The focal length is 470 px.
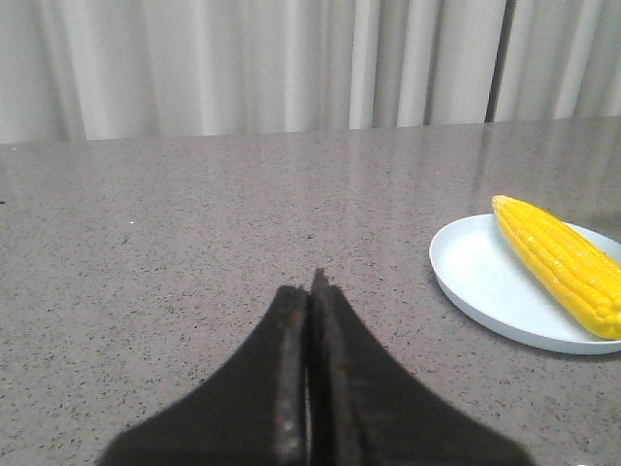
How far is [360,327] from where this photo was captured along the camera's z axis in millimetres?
96

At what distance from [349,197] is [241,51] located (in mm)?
324

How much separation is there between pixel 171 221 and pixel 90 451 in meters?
0.267

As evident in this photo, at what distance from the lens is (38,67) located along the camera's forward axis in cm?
69.5

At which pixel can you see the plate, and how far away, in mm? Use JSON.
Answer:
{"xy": [471, 273], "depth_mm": 418}

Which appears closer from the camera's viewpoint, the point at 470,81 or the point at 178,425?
the point at 178,425

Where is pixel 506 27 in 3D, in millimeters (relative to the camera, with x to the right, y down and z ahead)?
(316, -297, 776)

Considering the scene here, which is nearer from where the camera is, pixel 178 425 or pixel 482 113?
pixel 178 425

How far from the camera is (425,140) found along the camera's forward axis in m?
0.745

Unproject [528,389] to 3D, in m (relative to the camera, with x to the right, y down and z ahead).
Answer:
(0.139, 0.114, 0.308)

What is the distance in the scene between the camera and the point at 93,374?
0.317 meters

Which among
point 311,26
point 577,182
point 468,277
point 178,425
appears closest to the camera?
point 178,425

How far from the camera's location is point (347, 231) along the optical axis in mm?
486

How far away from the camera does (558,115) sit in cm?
85.5

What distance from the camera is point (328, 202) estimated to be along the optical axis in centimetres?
54.8

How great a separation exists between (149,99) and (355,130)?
1.080 ft

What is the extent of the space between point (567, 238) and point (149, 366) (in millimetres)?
334

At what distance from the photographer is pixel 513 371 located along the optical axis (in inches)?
12.67
